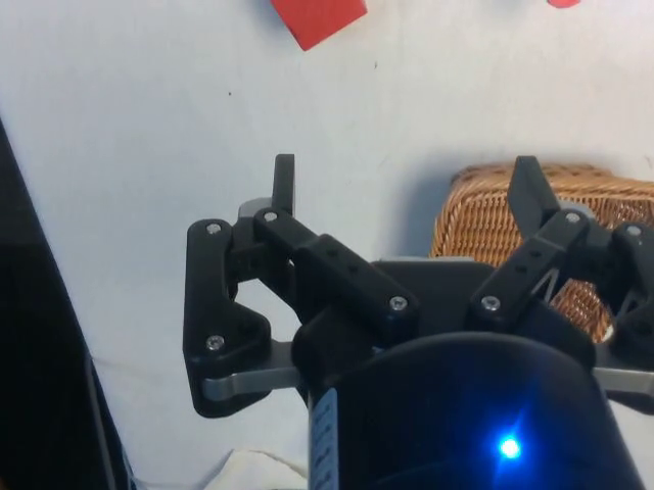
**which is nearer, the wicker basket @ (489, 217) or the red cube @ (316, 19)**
The red cube

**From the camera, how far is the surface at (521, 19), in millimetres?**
451 millimetres

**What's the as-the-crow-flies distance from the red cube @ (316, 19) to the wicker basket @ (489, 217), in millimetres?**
248 millimetres

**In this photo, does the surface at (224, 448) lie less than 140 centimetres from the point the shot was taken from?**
Yes

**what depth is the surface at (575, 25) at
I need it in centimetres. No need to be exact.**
45 centimetres

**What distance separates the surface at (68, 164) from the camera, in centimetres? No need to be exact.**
52 centimetres

